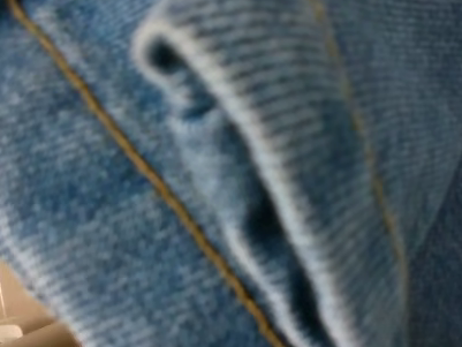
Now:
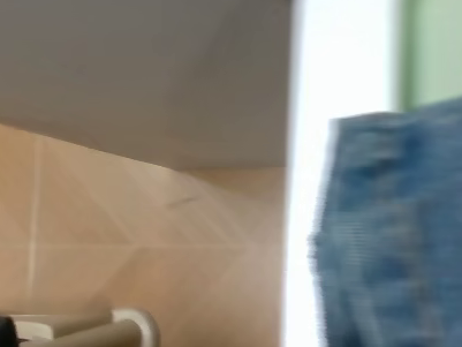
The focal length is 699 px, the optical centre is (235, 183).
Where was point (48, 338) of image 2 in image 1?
[19, 336]
